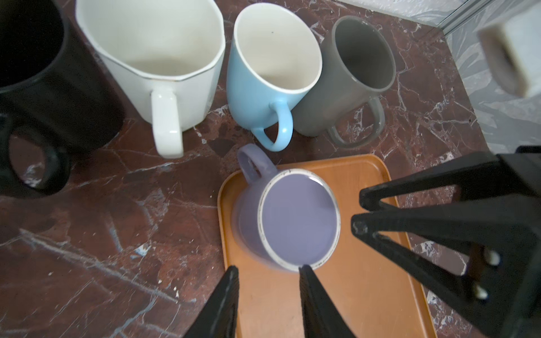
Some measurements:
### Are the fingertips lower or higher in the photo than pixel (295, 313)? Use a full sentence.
The fingertips are higher in the photo.

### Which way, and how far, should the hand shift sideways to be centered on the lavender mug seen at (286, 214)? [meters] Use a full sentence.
Relative to the jaws, the side-to-side position of the lavender mug seen at (286, 214) is 0.015 m right.

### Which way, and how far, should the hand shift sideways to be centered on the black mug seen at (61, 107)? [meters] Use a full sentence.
Relative to the jaws, the side-to-side position of the black mug seen at (61, 107) is 0.139 m left.

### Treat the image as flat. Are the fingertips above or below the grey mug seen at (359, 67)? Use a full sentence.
In the image, the fingertips are below the grey mug seen at (359, 67).

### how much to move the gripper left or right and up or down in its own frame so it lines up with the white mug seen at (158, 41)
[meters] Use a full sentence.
To line the gripper up with the white mug seen at (158, 41) in its own frame, it should move 0.097 m left and 0.107 m up.

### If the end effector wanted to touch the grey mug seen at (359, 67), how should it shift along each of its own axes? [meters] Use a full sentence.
Measured from the fingertips in the gripper's own frame, the grey mug seen at (359, 67) lies 0.111 m right, 0.087 m up and 0.191 m forward.

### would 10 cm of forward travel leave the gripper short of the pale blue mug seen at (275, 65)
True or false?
True

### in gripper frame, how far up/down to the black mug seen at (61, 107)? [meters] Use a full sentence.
The up/down offset of the black mug seen at (61, 107) from the tool axis, in the tool frame, is 0.065 m up.

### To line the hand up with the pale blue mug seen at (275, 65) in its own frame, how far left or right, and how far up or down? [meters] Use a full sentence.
The alignment correction needed for the pale blue mug seen at (275, 65) in the end effector's frame is 0.009 m right and 0.089 m up.

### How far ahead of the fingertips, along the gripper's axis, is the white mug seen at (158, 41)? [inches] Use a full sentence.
For the fingertips to be even with the white mug seen at (158, 41), the arm must advance 5.5 in.

